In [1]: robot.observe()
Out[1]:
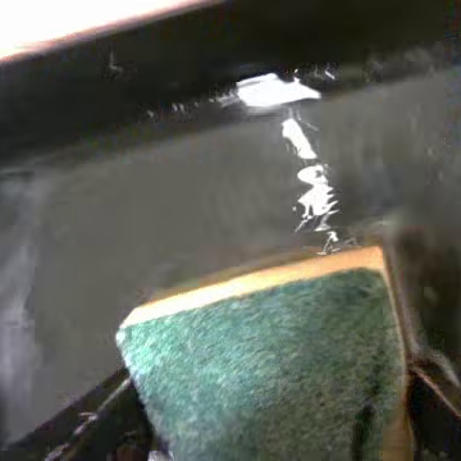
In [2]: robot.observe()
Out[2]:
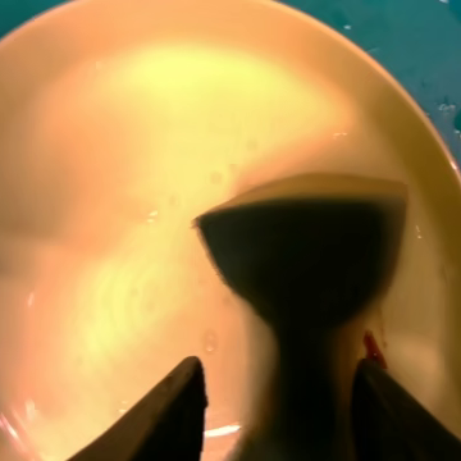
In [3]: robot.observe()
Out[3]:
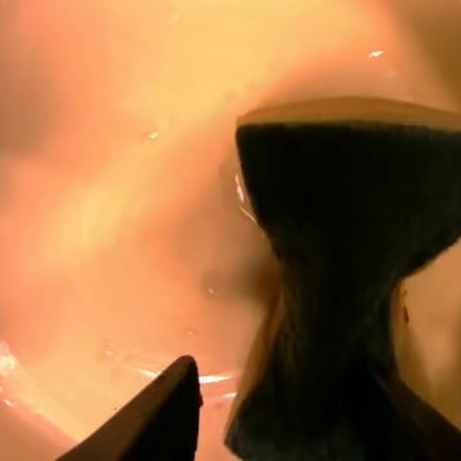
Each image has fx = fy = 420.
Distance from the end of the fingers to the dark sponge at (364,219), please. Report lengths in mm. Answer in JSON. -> {"result_mm": 42}
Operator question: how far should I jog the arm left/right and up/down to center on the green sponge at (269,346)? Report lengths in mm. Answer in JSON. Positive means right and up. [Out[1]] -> {"right_mm": -1, "up_mm": 18}
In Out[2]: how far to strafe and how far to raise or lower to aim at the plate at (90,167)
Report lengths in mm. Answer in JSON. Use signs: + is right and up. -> {"right_mm": -63, "up_mm": 32}
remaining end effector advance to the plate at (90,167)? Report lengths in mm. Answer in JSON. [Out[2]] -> {"result_mm": 64}
